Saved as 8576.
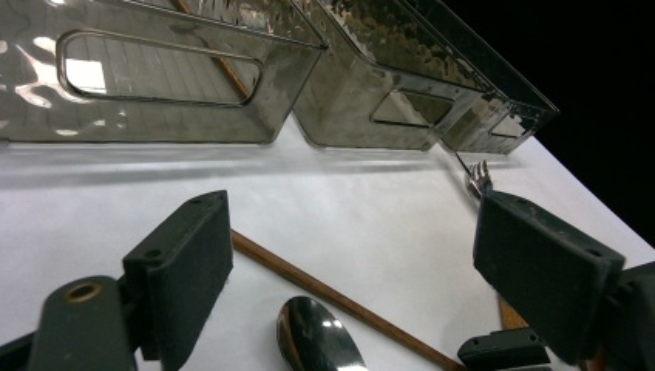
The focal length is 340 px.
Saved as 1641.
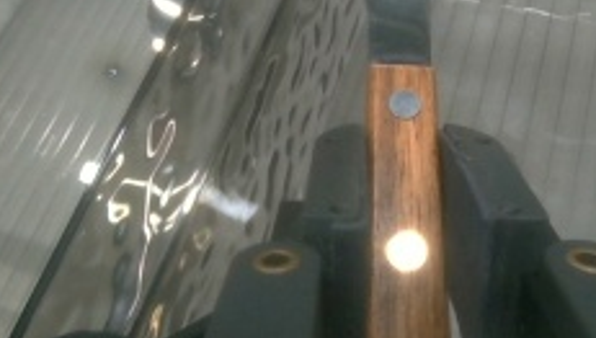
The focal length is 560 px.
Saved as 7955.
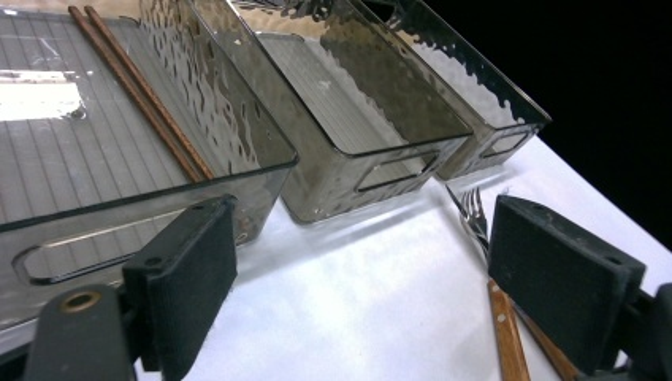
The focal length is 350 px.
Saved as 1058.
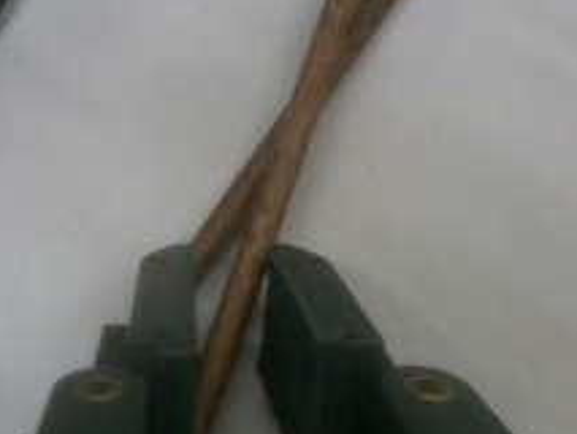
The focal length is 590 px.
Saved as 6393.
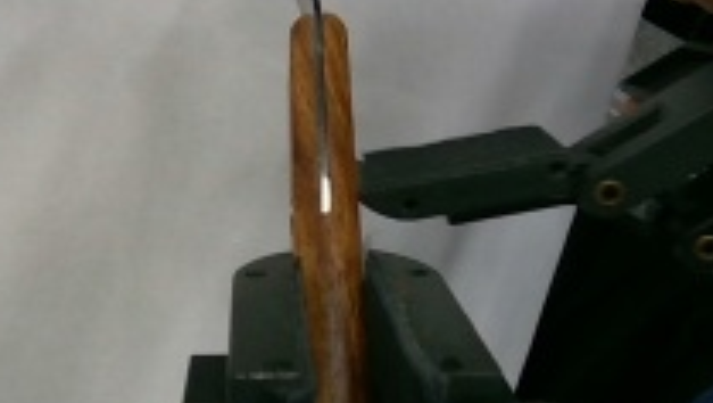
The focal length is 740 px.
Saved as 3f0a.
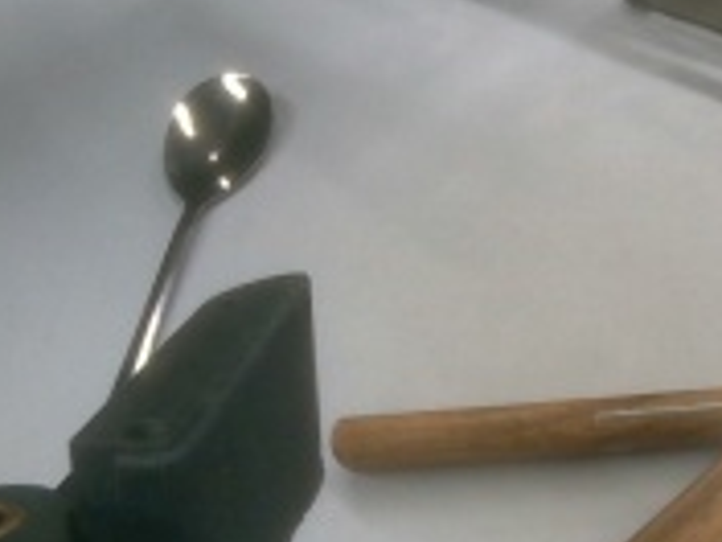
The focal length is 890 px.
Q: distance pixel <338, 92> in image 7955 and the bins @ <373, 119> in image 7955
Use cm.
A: Roughly 5.2 centimetres in a straight line.
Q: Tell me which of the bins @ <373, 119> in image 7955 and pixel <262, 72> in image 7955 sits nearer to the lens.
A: Pixel <262, 72> in image 7955 is closer.
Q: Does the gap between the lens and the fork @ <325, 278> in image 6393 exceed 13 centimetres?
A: no
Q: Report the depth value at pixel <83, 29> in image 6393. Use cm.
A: 19.8 centimetres or so.
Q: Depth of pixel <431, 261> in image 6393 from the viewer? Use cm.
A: Depth: 20.5 centimetres.
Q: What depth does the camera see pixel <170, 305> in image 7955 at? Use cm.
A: 6.4 centimetres, roughly.
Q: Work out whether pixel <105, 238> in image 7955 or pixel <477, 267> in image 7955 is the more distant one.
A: Farther: pixel <477, 267> in image 7955
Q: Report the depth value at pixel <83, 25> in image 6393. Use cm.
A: Approximately 19.9 centimetres.
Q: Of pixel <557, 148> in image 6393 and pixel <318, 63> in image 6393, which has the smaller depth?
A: The closer one is pixel <318, 63> in image 6393.
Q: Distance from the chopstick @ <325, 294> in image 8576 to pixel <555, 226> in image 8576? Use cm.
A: About 11.9 centimetres, straight-line.
